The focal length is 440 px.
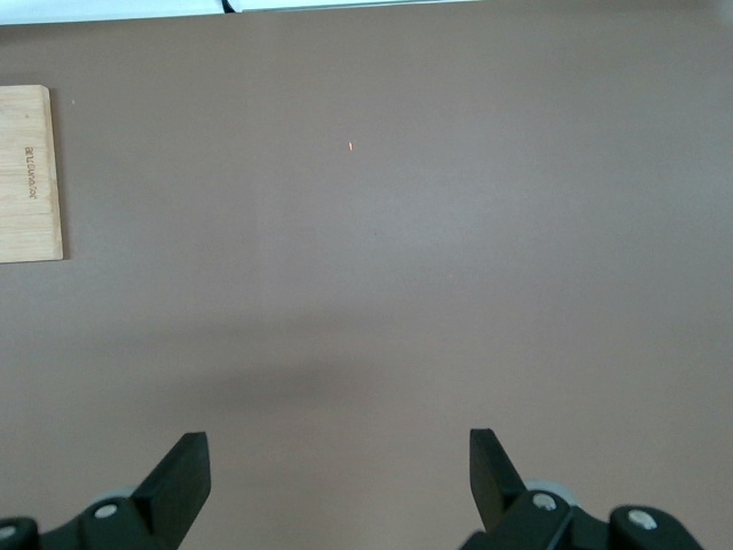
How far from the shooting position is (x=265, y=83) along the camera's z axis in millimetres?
616

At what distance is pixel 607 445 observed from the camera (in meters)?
0.642

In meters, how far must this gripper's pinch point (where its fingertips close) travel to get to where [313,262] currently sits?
0.474

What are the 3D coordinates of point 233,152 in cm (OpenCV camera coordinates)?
(-19.1, -17.3, 61.9)

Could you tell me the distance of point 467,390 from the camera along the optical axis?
0.637 m

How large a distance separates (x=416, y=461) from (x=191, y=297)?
398 millimetres

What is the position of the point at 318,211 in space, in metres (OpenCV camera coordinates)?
(-0.071, -0.092, 0.624)

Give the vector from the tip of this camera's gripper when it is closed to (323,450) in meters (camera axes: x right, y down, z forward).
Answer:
(-0.055, 0.191, 0.474)

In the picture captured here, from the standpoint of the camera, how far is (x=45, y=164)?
600mm

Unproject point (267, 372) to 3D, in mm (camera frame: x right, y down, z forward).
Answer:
(-145, 137, 632)

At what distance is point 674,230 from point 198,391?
2.360 feet

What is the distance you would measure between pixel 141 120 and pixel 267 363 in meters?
0.384

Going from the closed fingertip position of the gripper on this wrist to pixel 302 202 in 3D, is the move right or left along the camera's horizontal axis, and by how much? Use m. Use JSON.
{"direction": "left", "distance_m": 0.082}

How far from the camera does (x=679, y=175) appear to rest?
62.8 centimetres

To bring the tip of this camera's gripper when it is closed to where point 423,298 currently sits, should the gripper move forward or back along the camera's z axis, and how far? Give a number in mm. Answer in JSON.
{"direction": "forward", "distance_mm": 467}

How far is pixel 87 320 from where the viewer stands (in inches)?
24.59

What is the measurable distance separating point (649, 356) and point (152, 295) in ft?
2.362

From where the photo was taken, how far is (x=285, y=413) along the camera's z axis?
0.634 metres

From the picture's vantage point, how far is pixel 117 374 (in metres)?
0.629

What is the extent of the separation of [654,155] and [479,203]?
0.856 feet

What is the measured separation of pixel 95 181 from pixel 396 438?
561mm

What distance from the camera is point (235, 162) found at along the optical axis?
0.620 m
